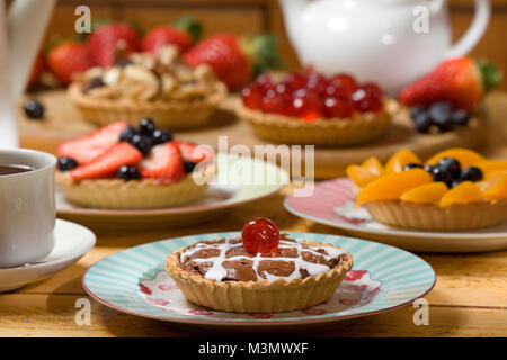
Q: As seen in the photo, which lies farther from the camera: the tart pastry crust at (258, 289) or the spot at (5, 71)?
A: The spot at (5, 71).
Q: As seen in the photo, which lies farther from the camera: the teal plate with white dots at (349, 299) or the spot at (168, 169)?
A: The spot at (168, 169).
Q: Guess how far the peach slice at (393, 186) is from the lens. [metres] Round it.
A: 0.76 m.
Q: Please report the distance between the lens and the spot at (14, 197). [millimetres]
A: 667 mm.
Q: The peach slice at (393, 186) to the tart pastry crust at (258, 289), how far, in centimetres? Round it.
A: 16 cm.
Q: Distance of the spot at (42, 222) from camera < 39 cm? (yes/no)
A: No.
